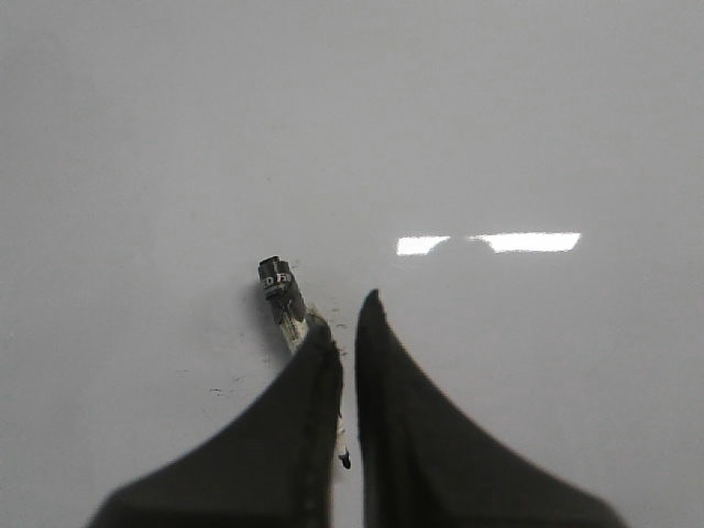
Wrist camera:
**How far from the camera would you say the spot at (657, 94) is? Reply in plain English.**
The spot at (657, 94) is at a depth of 35.9cm.

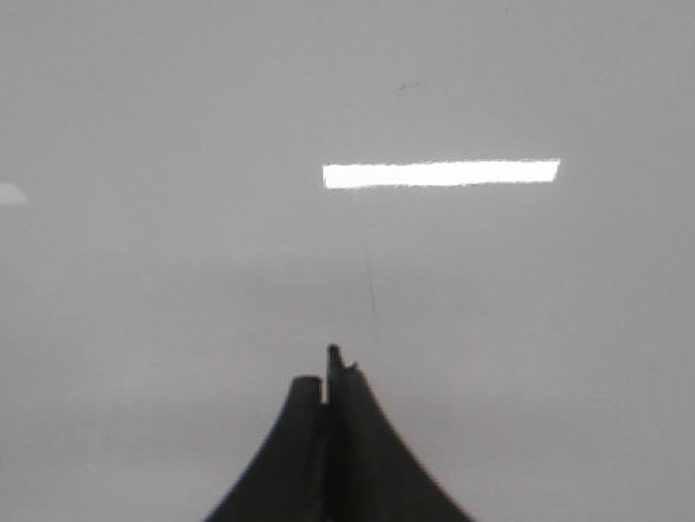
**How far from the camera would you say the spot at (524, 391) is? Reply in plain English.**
The spot at (524, 391) is at a depth of 31.2cm.

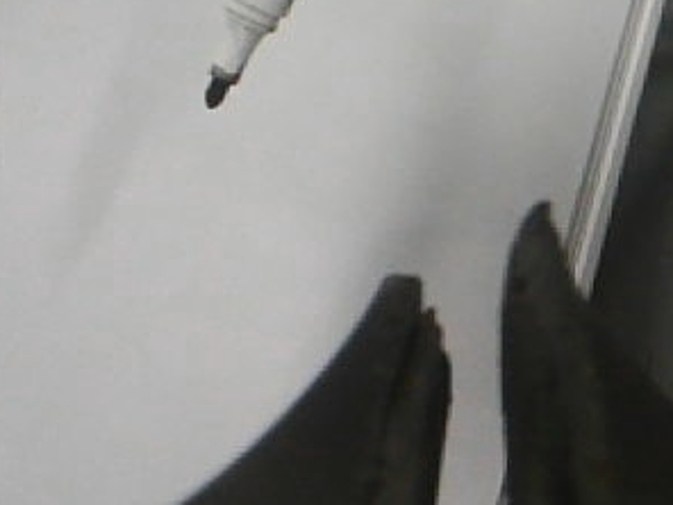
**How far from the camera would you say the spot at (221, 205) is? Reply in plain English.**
The spot at (221, 205) is at a depth of 38.9cm.

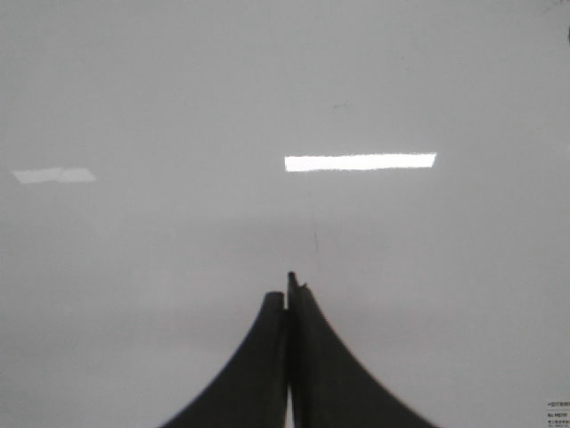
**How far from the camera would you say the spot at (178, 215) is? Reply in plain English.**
The spot at (178, 215) is at a depth of 32.2cm.

